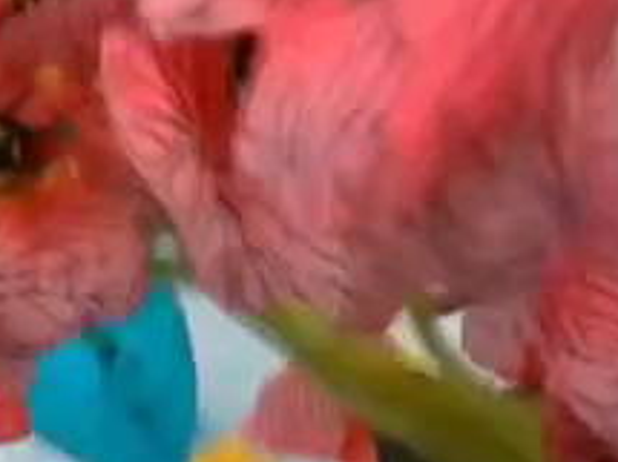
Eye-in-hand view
<question>Report the depth value at the point at x=133, y=81. (in centimetres)</question>
<answer>About 7.9 cm.</answer>
<question>How long would a straight line from the point at x=231, y=208 to the point at x=47, y=173 be in centimetres?</question>
<answer>About 2.0 cm.</answer>
<question>How far off is the point at x=4, y=176 from whoever took this picture in centimetres?</question>
<answer>About 8.8 cm.</answer>
<question>Depth to the point at x=24, y=153, please. (in centimetres)</question>
<answer>About 8.8 cm.</answer>
<question>What's the camera depth reading for the point at x=231, y=208 in centimetres?</question>
<answer>About 8.0 cm.</answer>
